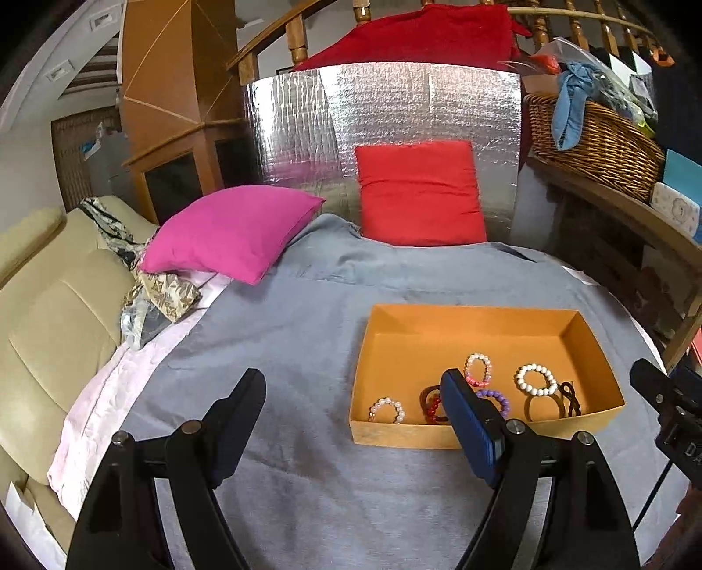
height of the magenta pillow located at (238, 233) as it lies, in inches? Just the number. 7.8
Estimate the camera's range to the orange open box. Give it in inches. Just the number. 16.0
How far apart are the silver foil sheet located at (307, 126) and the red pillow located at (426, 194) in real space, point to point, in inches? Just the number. 19.1
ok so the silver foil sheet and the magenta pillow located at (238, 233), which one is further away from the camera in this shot silver foil sheet
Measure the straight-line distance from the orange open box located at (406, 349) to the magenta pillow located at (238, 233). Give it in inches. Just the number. 15.0
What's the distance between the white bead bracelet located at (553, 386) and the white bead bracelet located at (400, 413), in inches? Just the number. 8.7
